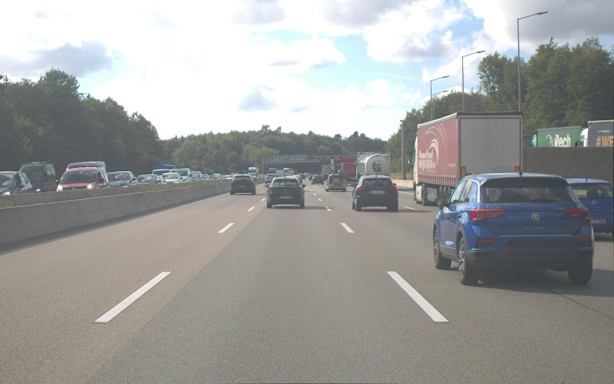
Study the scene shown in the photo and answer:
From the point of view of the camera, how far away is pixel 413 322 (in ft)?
37.4

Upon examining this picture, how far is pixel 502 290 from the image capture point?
1360 centimetres

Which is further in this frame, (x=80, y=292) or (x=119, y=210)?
(x=119, y=210)

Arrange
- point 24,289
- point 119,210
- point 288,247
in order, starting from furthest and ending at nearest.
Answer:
point 119,210, point 288,247, point 24,289

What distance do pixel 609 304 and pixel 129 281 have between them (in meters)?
6.70

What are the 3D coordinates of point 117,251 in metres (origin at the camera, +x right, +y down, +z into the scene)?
(-3.74, 1.25, 21.90)

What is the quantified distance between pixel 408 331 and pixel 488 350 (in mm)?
1318

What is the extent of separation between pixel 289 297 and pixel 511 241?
9.31ft

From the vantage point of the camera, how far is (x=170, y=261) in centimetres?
1914

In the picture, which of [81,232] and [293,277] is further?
[81,232]

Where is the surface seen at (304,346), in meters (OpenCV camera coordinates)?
(0.00, 1.42, 9.91)

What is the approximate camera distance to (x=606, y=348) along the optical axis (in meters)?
9.68

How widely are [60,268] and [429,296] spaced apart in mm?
7052

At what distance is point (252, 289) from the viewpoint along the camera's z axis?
14.7m

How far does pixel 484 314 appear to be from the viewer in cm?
1200

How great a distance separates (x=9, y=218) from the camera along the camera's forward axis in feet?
78.4

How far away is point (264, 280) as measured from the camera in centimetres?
1584

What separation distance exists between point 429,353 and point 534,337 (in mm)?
1497

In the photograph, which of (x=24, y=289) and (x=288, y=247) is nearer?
(x=24, y=289)

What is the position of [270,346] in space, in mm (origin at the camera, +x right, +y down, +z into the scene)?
(-308, 1392, 9700)

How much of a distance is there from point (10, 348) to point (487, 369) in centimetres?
420

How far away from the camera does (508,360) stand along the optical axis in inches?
357

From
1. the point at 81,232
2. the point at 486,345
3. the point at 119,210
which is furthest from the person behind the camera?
the point at 119,210
